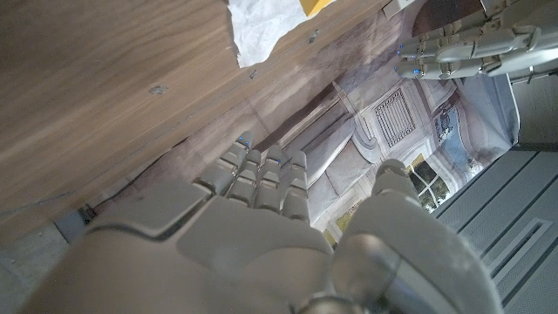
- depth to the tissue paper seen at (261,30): 23.5 cm
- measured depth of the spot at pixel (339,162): 78.8 cm
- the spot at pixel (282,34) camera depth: 30.4 cm
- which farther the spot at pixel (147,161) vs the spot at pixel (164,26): The spot at pixel (147,161)
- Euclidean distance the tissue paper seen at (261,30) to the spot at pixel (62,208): 58.7 cm
